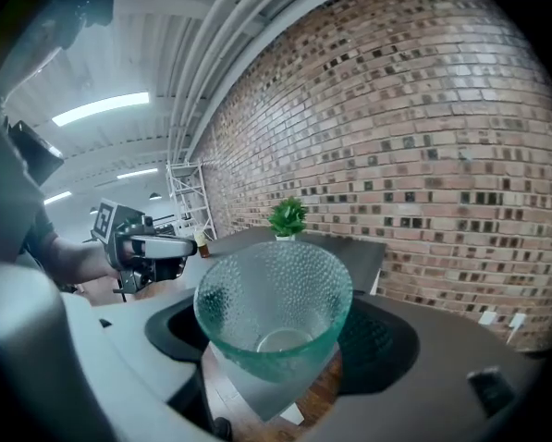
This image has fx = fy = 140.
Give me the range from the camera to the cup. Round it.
The cup has a depth from the camera of 0.11 m.
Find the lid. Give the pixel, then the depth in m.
I can't see the lid here.
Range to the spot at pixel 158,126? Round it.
Relative to the camera, the spot at pixel 158,126 sits at a depth of 2.03 m.
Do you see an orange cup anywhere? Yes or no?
no
